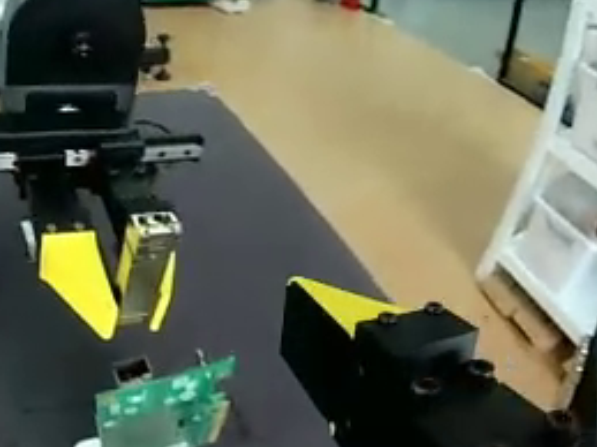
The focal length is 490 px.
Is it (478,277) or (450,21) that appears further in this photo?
(450,21)

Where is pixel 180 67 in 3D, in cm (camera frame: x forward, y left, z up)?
(259.4, 65.0, 87.9)

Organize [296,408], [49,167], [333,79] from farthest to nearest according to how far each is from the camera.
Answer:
1. [333,79]
2. [296,408]
3. [49,167]

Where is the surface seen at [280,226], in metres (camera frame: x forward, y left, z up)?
(0.522, 0.020, -0.003)

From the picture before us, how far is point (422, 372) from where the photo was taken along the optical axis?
80 mm

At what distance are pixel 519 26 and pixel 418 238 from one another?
215.4 cm

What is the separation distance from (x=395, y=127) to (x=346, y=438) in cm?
243.5

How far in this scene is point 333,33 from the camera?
11.394 ft

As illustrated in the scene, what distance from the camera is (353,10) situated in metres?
4.106

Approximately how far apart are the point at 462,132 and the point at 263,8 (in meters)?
2.145

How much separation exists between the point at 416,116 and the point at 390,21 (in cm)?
180.9

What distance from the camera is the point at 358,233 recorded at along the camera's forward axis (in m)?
1.741

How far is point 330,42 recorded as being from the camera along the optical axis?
329.1cm

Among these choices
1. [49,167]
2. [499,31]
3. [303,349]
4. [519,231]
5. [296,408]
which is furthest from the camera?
[499,31]

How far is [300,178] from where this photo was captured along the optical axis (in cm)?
193.9

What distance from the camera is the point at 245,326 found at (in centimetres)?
41.5

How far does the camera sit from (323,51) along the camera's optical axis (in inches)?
122.74

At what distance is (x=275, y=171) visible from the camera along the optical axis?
1.971 ft

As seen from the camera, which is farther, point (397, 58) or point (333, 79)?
point (397, 58)

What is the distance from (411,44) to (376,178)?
1.985m

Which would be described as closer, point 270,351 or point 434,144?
point 270,351

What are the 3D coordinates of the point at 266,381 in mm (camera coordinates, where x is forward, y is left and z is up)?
(377, 18, -126)

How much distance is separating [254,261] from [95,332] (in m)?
0.169
